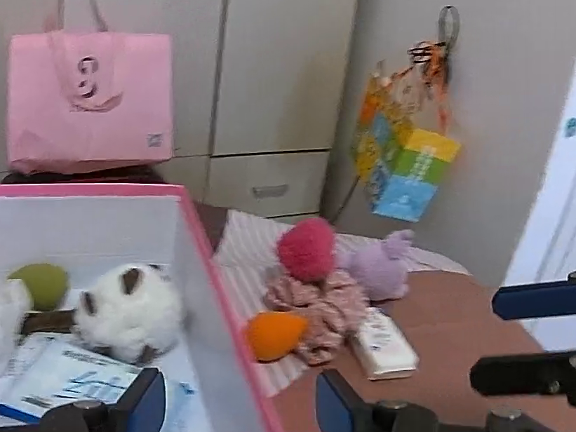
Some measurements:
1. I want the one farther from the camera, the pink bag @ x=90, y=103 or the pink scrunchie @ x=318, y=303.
pink bag
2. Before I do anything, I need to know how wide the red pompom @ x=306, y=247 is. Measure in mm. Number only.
53
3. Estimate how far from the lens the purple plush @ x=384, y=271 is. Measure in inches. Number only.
19.0
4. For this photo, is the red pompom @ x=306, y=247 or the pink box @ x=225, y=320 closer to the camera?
pink box
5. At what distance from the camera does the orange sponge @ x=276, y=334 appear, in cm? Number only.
41.9
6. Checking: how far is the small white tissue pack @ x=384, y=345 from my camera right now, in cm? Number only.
44.2
